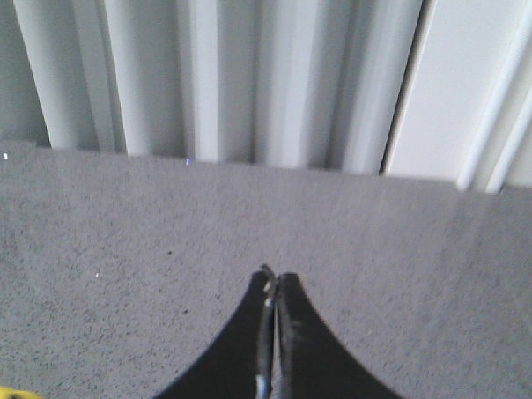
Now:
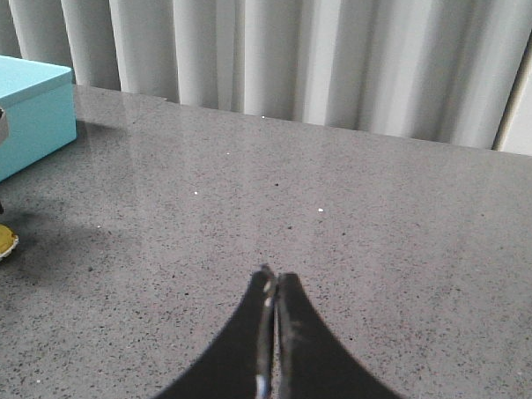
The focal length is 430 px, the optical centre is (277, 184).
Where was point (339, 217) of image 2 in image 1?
[237, 286]
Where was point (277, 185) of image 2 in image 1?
[170, 252]
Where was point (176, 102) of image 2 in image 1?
[48, 146]
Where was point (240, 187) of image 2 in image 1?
[128, 262]
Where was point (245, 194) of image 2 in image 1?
[135, 272]
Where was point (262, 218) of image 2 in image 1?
[155, 304]
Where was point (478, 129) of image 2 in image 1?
[366, 155]
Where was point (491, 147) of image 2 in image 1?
[379, 171]
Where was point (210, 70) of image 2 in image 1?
[84, 109]
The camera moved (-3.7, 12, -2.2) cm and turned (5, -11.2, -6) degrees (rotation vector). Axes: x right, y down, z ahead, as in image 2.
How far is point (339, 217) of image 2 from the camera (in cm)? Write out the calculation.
Same point in image 1: (237, 286)
Lens distortion: small
With the camera's turn undone = (237, 286) rotated by (-5, 11.2, 6) degrees = (309, 326)
Disparity in y = 326 − 217 = 109 px
Pixels from centre = 326 − 184 = 142 px
Depth = (focal length × move down − pixels from centre × move ahead) ÷ disparity = (430 × 12 − 142 × (-2.2)) ÷ 109 = (5160 − (-312.4)) ÷ 109 = 5472.4 ÷ 109 = 50.2 cm
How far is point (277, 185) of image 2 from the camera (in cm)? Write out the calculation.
Same point in image 1: (170, 252)
Lens distortion: small
With the camera's turn undone = (170, 252) rotated by (-5, 11.2, 6) degrees = (247, 281)
Disparity in y = 281 − 185 = 96 px
Pixels from centre = 281 − 184 = 97 px
Depth = (focal length × move down − pixels from centre × move ahead) ÷ disparity = (430 × 12 − 97 × (-2.2)) ÷ 96 = (5160 − (-213.4)) ÷ 96 = 5373.4 ÷ 96 = 56.0 cm
